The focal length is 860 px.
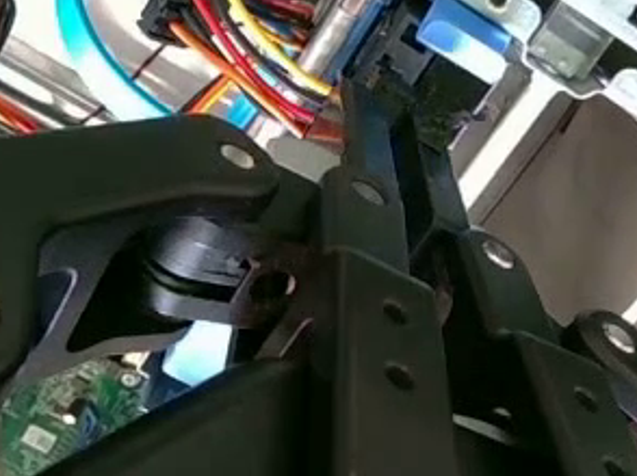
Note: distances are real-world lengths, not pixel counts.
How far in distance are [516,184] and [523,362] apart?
235 millimetres

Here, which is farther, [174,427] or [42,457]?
[42,457]

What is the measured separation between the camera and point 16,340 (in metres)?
0.072

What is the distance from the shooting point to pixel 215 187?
10.4cm

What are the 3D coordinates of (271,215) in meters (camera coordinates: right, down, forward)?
(-0.006, -0.003, 0.114)

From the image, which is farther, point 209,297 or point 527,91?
point 527,91

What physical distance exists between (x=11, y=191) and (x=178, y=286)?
0.104ft

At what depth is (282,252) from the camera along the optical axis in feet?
0.373

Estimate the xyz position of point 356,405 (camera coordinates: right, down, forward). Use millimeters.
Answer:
(3, 15, 79)

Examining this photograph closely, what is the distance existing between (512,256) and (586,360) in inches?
1.07

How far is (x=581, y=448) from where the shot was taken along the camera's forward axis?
8.7 centimetres

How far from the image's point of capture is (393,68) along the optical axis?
0.542 ft

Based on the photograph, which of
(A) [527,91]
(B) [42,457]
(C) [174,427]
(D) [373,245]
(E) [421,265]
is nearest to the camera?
(C) [174,427]

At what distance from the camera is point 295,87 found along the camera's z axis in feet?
0.577

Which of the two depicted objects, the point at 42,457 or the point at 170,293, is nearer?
the point at 170,293

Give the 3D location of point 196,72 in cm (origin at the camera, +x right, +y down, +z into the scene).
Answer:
(-4.6, -6.3, 32.2)

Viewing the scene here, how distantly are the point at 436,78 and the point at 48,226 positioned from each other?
0.098m

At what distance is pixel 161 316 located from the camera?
11.6 centimetres

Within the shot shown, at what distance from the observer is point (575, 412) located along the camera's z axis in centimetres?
9.2

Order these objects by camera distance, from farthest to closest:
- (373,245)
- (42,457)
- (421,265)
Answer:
(42,457) → (421,265) → (373,245)

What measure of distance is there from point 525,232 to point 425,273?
0.175 m

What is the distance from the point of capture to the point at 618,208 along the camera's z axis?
0.772 feet

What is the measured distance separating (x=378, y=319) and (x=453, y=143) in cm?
8.6
